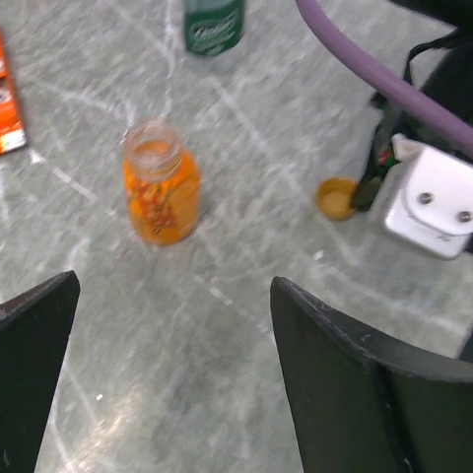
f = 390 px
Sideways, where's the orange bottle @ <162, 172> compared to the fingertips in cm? left 1.4 centimetres
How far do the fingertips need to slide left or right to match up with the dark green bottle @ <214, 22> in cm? right 2.7 centimetres
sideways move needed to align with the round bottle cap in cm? right 14.2 centimetres
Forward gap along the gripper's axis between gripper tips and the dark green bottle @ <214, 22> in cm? around 31.7 centimetres
